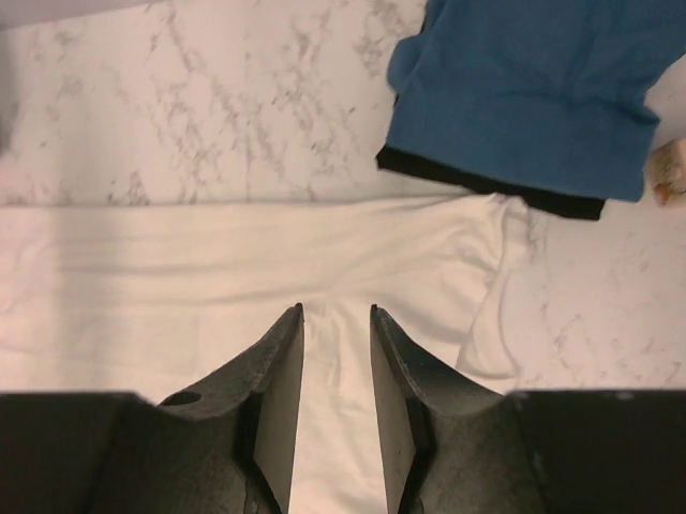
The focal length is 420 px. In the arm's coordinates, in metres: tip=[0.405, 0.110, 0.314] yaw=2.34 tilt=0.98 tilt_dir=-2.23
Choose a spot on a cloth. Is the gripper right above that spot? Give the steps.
Cloth: at (520, 91)
Spot straight below the gripper: (398, 304)
Offset right in the picture ≈ 0.117 m
Offset up in the picture ≈ 0.187 m
Picture right, in the arm's axes = (cos(yaw), sin(yaw)) = (cos(2.34), sin(2.34)) = (-0.696, 0.718)
Picture up, in the arm's axes = (-sin(yaw), cos(yaw)) = (-0.718, -0.696)
Move = offset right · picture right + offset up · picture up = 0.117 · (-0.696, 0.718) + 0.187 · (-0.718, -0.696) = (-0.216, -0.046) m
Target = tip + move = (0.405, 0.110) + (-0.216, -0.046) = (0.189, 0.064) m
Length of the move = √((-0.216)² + (-0.046)²) = 0.221 m
Lined up (within 0.02 m)? 0.221 ≥ 0.02, so no
